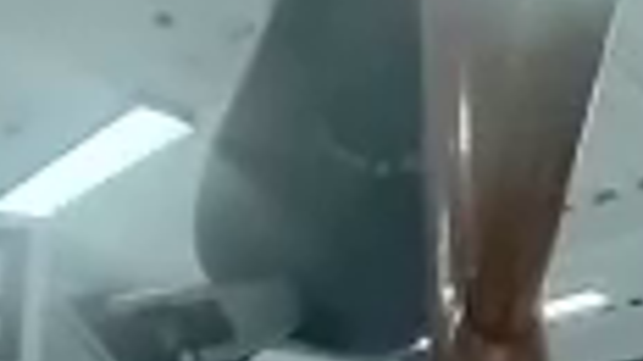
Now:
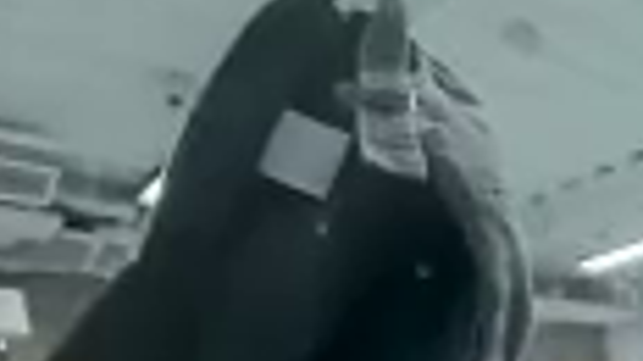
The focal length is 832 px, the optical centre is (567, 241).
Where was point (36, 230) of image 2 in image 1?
out of view
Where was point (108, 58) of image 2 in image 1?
out of view
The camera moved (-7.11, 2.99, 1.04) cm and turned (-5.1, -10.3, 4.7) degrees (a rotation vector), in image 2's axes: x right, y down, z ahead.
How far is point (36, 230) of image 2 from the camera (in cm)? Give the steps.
Match in image 1: out of view, so can't triangulate
Depth by eye ≈ 331.9 cm
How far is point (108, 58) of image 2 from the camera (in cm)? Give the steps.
Match in image 1: out of view, so can't triangulate
Depth by eye ≈ 271.9 cm
